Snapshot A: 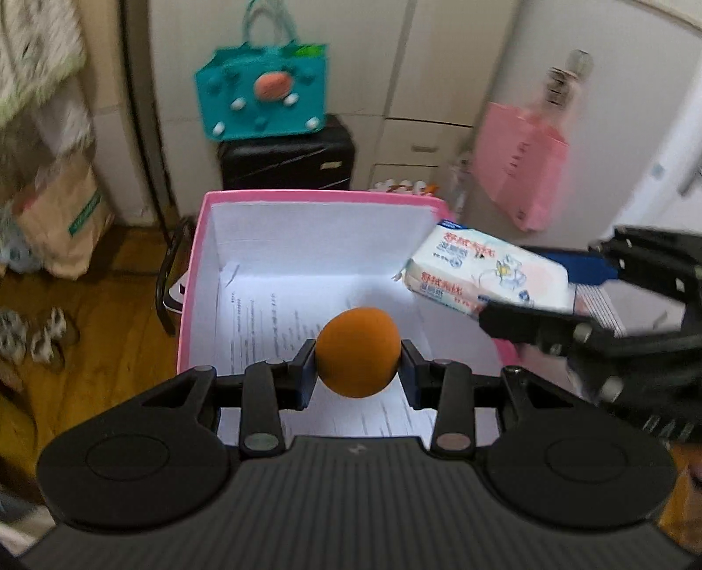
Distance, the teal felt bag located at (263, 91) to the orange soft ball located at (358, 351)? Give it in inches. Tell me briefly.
Approximately 26.0 inches.
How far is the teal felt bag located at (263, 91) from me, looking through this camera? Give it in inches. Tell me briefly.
Around 23.8 inches.
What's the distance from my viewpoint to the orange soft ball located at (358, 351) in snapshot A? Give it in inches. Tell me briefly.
Maybe 4.9 inches.
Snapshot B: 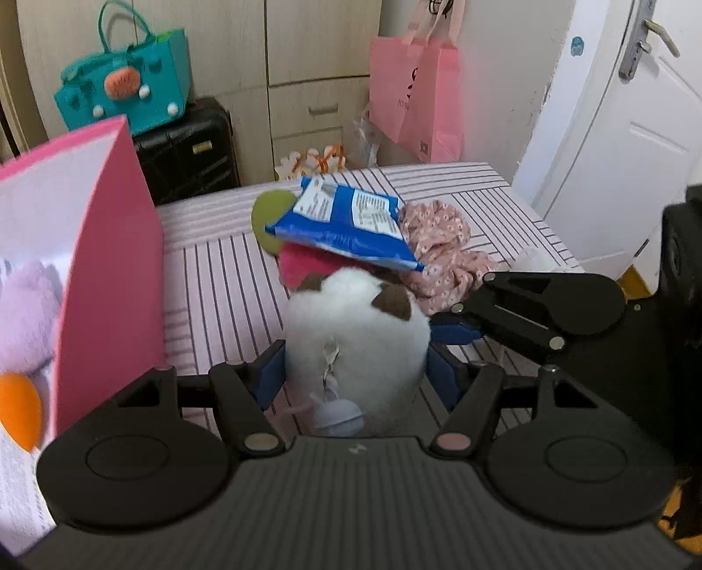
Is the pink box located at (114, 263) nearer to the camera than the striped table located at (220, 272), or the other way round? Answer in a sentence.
The pink box is closer.
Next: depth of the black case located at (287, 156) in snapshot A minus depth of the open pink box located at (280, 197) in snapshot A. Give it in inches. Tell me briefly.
Around 19.4 inches deeper.
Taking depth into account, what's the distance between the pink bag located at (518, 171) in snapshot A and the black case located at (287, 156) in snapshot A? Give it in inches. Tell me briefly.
roughly 23.3 inches
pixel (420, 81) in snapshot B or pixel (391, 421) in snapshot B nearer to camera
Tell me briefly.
Closer: pixel (391, 421) in snapshot B
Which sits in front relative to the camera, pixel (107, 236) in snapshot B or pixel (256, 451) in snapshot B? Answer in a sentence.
Pixel (256, 451) in snapshot B is nearer the lens.
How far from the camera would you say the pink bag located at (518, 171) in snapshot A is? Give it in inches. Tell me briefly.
Looks like 29.8 inches.
